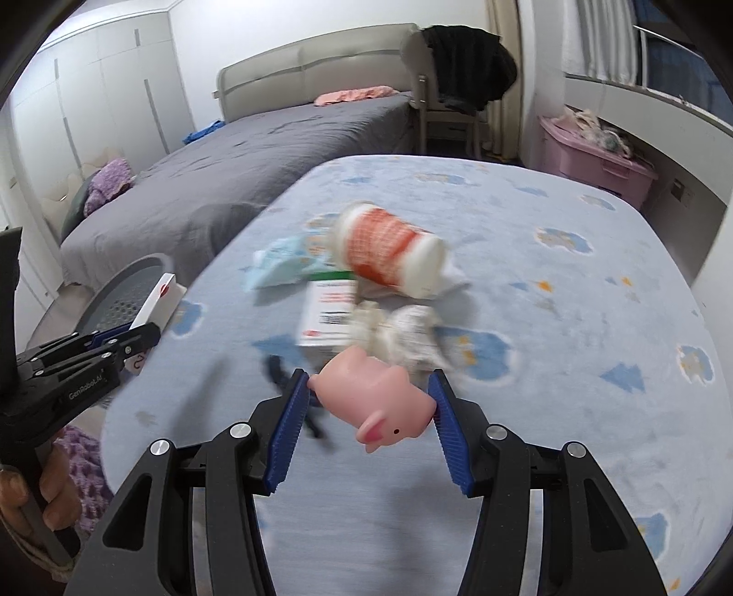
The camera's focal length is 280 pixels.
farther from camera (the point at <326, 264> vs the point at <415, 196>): the point at <415, 196>
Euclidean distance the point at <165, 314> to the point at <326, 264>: 16 centimeters
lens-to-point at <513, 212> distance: 34 centimeters
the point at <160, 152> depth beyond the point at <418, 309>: 177 centimeters
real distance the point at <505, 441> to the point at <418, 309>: 14 centimeters
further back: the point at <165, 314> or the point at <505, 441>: the point at <165, 314>
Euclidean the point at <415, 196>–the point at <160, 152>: 311 centimeters
